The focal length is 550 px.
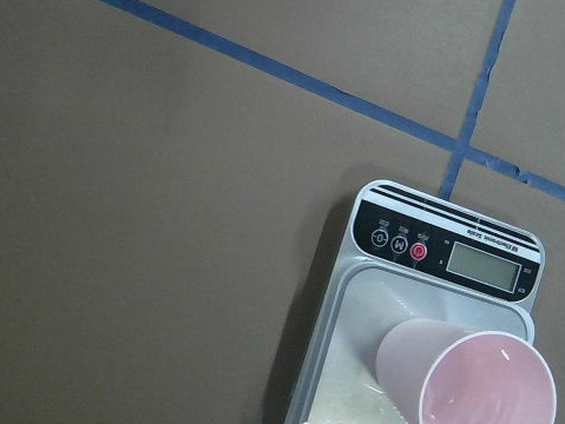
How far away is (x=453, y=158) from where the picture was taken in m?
0.40

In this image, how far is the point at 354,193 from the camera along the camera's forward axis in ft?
1.26

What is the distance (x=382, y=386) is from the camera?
0.34 m

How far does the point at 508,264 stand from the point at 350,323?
126mm

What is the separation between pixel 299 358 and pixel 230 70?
202 millimetres

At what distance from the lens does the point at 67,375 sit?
350 mm

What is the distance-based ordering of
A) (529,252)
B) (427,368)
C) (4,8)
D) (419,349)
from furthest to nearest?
(529,252), (4,8), (419,349), (427,368)

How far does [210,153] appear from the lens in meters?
0.36

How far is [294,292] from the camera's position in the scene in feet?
1.24

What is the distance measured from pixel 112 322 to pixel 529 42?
0.36 meters

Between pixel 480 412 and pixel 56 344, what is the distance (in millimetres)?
263

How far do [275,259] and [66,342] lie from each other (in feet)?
0.47

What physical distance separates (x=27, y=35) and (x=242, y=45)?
0.14 meters

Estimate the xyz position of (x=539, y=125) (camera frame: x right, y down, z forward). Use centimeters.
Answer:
(19.3, -6.5, 41.2)

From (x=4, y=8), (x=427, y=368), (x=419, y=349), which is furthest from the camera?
(x=4, y=8)

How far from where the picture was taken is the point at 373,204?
1.214ft

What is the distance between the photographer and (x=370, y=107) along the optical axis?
385 mm

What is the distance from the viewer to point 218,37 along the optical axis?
362 millimetres

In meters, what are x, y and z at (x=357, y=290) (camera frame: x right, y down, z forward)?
(0.049, 0.051, 0.355)

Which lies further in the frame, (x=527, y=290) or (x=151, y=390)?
(x=527, y=290)

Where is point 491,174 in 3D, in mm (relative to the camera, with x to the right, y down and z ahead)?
(154, -27, 406)

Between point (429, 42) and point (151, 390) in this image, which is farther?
point (429, 42)

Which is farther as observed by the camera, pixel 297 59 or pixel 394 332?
pixel 297 59
